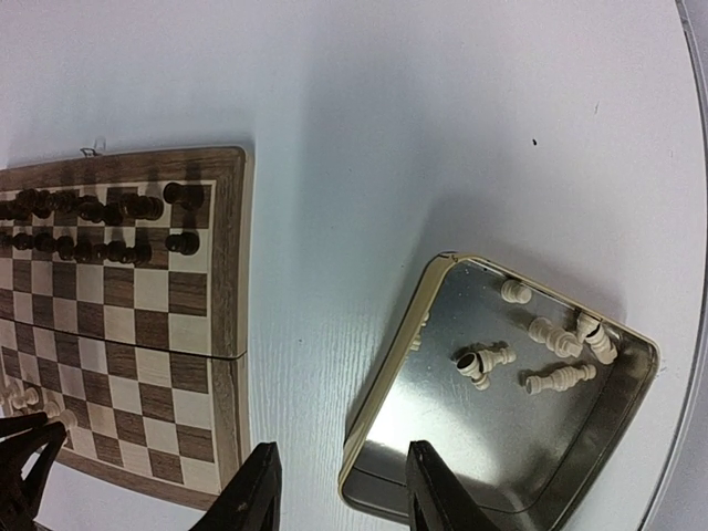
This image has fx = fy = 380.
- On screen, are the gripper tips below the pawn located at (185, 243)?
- Yes.
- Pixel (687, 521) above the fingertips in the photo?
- No.
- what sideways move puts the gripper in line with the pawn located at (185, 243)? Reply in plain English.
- The lateral shift required before the jaws line up with the pawn located at (185, 243) is 10.2 cm left.
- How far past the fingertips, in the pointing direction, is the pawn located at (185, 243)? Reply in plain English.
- Projected onto the approach axis, the distance from the fingertips to the pawn located at (185, 243) comes to 15.6 cm.
